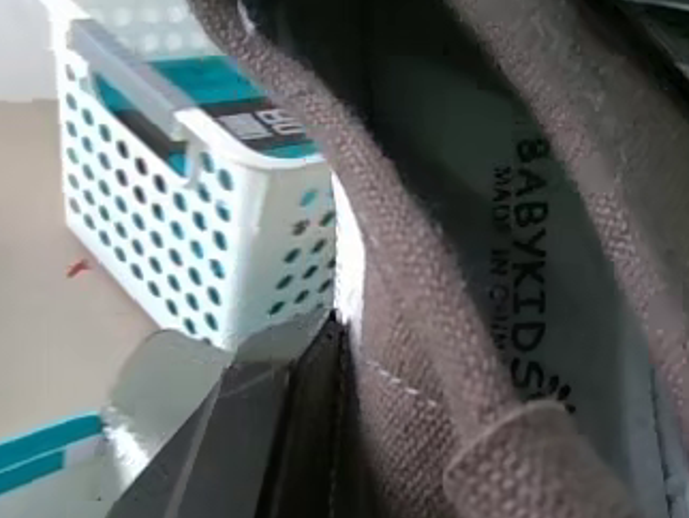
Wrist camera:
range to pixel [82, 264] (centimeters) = 45.6
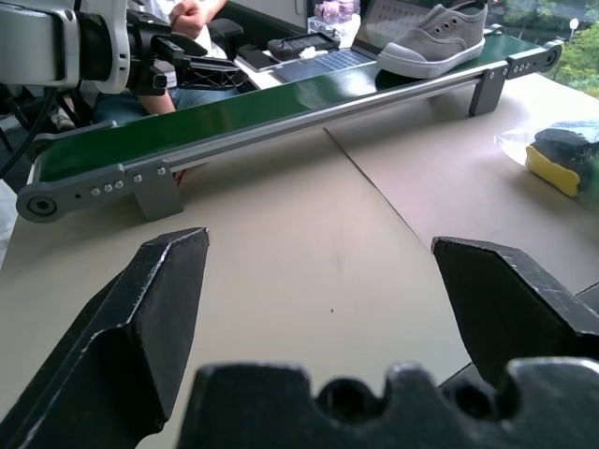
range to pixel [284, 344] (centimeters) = 27.3
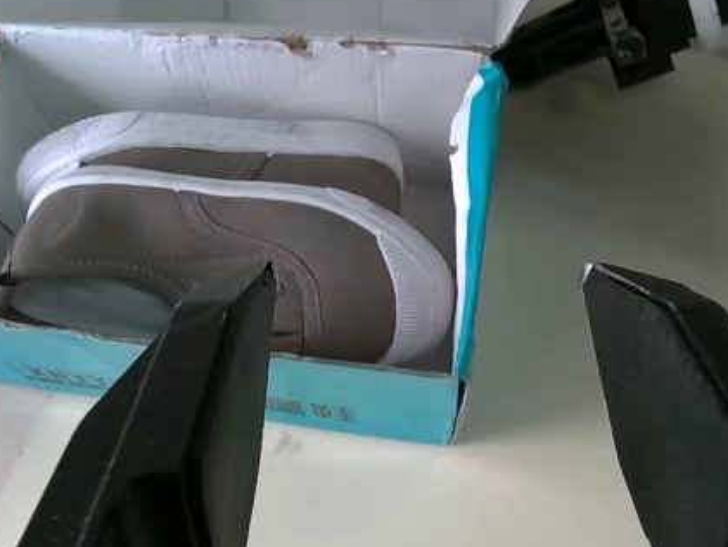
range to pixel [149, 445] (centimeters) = 6.4
